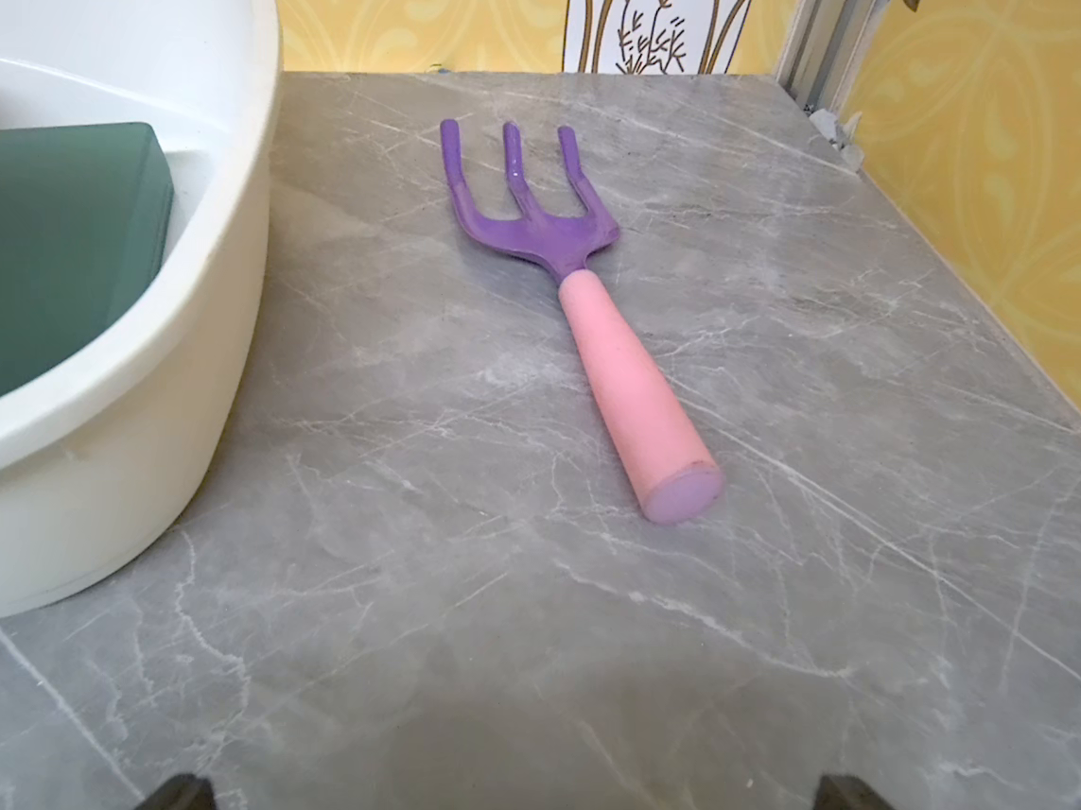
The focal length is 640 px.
Tell me how far into the scene the pink handle at (670, 468) sits, measured from the camera. Tell me briefly.
Somewhere near 19.1 cm.
How far back from the lens is the green case at (33, 259)? Answer in a sentence.
The camera is 21.7 cm from the green case at (33, 259).
Wider than 1 cm? I mean the pink handle at (670, 468). True or false?
True
Roughly how far is the pink handle at (670, 468) from the green case at (33, 259) in the actual scene? Tell me briefly.
Around 22.1 cm, point to point.
